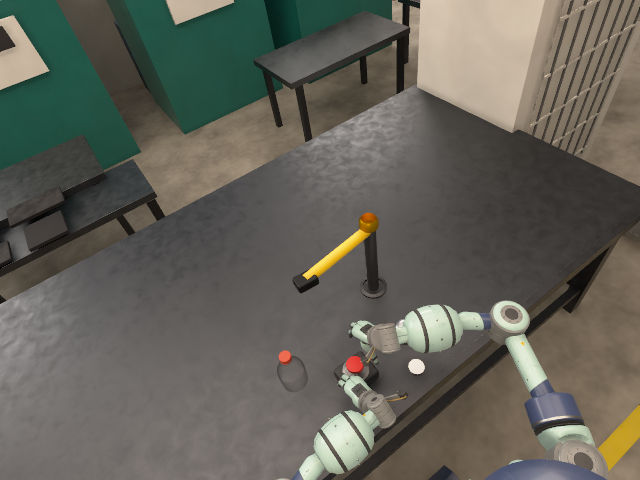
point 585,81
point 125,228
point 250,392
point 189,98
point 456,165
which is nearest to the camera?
point 250,392

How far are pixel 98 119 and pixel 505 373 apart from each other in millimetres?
3675

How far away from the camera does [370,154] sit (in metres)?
2.142

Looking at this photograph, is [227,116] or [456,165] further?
[227,116]

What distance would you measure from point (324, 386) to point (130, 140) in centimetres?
338.2

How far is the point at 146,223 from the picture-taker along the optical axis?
331.4 centimetres

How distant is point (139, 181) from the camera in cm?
266.7

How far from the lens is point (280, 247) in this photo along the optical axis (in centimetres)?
180.5

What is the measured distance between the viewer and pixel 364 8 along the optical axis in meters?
4.280

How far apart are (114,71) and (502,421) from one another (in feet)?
16.648

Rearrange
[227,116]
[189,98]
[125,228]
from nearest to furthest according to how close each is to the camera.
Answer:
1. [125,228]
2. [189,98]
3. [227,116]

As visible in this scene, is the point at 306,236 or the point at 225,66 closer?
the point at 306,236

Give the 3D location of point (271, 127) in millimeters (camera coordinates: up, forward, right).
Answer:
(1077, 3977, -464)

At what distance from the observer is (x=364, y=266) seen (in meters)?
1.675

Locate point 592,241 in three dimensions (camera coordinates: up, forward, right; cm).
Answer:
(-0.6, 160.4, 105.2)

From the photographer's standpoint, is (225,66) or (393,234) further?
(225,66)

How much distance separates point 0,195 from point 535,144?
3.175 metres

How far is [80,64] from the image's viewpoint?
10.846ft

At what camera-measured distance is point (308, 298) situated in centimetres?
161.1

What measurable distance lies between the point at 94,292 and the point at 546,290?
5.887 ft

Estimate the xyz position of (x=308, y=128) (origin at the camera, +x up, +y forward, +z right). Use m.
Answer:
(0.930, 3.464, -0.096)

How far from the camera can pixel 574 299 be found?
2240 millimetres

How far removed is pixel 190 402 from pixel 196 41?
3.290m
